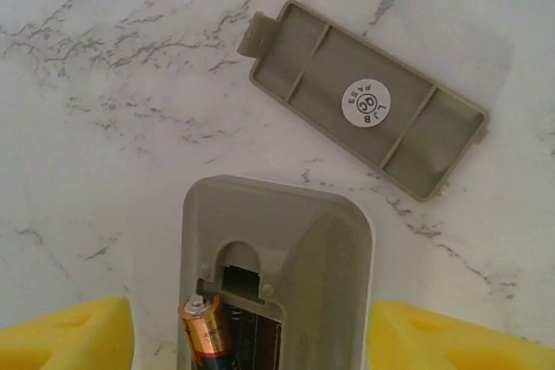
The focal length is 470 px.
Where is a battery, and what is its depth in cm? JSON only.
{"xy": [215, 361], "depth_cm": 10.7}
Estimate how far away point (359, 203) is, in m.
0.112
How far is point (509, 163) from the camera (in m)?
0.094
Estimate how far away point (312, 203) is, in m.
0.104
